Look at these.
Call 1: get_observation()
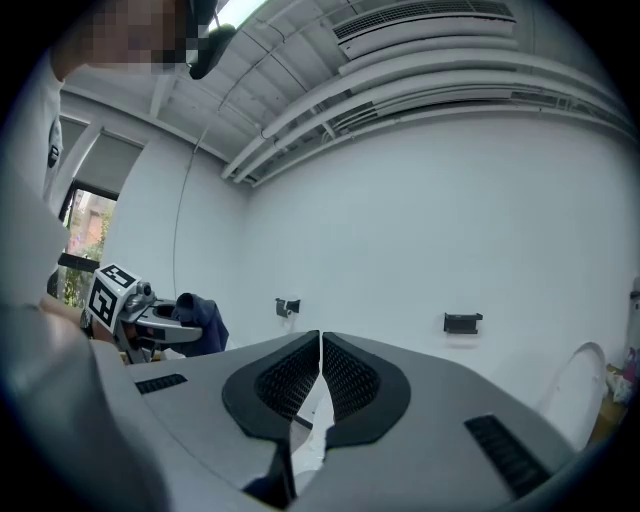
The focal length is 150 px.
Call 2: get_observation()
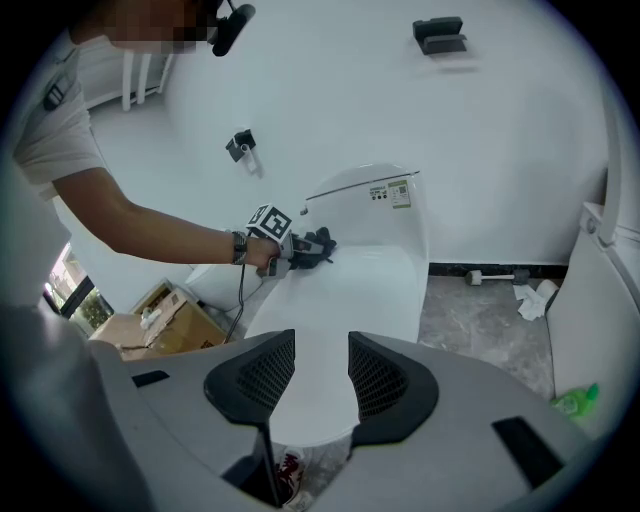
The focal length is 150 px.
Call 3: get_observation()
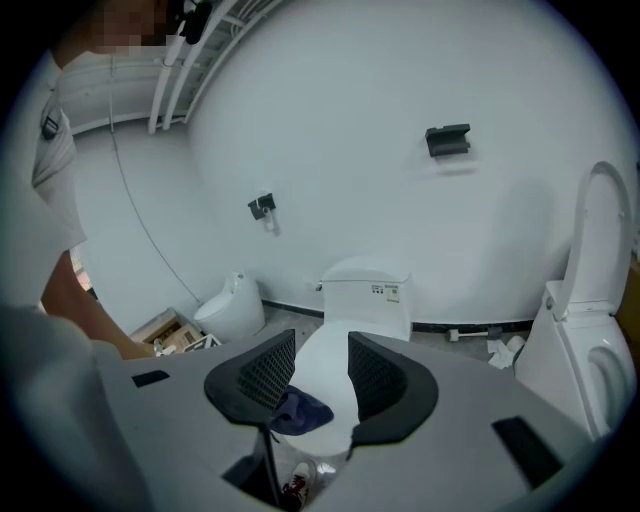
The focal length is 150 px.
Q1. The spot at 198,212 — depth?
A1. approximately 141.9 cm

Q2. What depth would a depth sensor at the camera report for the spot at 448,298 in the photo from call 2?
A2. approximately 59.5 cm

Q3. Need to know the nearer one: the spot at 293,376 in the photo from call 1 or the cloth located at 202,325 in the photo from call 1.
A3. the spot at 293,376 in the photo from call 1

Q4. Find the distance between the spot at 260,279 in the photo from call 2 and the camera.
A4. approximately 135.9 cm

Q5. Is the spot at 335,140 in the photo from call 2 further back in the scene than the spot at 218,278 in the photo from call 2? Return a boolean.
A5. false

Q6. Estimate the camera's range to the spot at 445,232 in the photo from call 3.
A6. approximately 57.3 cm

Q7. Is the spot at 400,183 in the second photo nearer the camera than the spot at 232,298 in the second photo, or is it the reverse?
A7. the spot at 400,183 in the second photo

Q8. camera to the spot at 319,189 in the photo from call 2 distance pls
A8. approximately 46.8 cm

